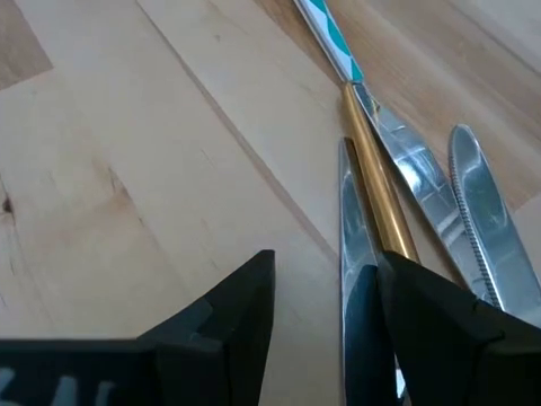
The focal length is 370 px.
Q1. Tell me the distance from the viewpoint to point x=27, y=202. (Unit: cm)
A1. 12.3 centimeters

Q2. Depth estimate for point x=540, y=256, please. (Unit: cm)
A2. 11.4 centimeters

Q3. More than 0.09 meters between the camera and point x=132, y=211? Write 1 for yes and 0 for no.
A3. 1

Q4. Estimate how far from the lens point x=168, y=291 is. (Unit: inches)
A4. 4.4 inches

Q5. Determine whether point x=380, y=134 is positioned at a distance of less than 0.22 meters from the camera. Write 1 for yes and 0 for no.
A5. 1

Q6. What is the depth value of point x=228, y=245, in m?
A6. 0.117 meters

